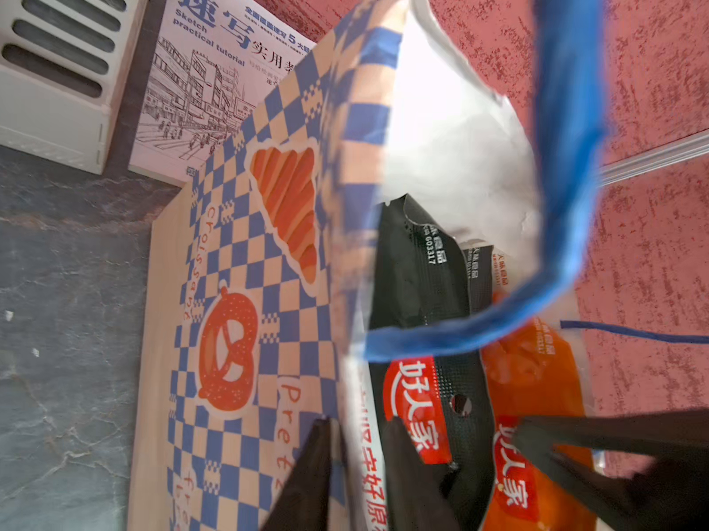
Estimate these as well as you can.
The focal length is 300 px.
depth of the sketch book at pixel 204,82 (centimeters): 32
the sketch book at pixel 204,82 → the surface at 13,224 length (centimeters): 21
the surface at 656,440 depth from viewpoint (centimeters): 12
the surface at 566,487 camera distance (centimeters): 14
